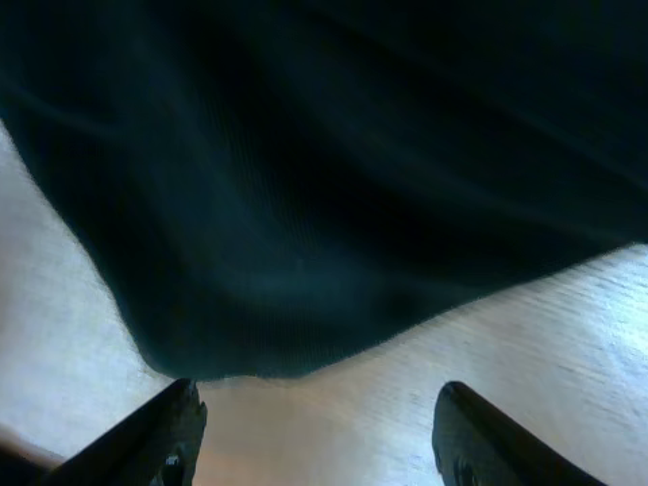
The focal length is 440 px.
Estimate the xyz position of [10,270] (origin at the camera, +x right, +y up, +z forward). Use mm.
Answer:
(-122, -11, 167)

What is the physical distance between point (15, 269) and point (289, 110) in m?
0.136

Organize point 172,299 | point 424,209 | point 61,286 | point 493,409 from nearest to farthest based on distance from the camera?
1. point 493,409
2. point 424,209
3. point 172,299
4. point 61,286

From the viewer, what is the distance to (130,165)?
0.121 metres

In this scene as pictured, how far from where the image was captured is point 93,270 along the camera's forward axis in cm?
15.4

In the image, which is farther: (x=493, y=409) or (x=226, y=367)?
(x=226, y=367)

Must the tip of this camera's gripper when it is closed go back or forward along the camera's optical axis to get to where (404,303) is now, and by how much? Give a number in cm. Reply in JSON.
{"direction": "forward", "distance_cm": 2.1}

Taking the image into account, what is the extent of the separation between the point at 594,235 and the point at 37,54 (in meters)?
0.140

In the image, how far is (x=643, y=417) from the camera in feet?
0.412

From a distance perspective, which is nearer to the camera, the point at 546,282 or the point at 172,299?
the point at 546,282

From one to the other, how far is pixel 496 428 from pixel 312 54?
0.078 metres

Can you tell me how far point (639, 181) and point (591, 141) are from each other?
0.013m

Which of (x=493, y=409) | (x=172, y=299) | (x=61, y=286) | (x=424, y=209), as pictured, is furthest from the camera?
(x=61, y=286)

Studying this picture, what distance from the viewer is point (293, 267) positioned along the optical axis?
0.116m

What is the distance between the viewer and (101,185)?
12.6 cm

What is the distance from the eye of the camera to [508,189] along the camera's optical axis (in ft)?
0.306

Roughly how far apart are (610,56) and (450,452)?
0.269 ft

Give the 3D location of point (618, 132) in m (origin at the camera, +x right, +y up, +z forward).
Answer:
(0.058, 0.022, 0.086)

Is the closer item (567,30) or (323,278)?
(567,30)

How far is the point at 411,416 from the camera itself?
0.150m

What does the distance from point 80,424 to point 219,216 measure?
16.8 centimetres

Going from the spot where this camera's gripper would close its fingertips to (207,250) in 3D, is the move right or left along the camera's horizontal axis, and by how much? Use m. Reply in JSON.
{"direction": "left", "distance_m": 0.032}

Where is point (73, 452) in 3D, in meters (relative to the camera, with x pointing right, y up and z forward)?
(-0.137, -0.115, 0.235)

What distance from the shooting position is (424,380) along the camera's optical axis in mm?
140

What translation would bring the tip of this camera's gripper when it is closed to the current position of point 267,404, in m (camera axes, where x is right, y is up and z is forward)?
(-0.020, -0.027, 0.072)

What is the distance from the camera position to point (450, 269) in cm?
10.6

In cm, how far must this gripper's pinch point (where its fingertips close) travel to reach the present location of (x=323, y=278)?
3.3
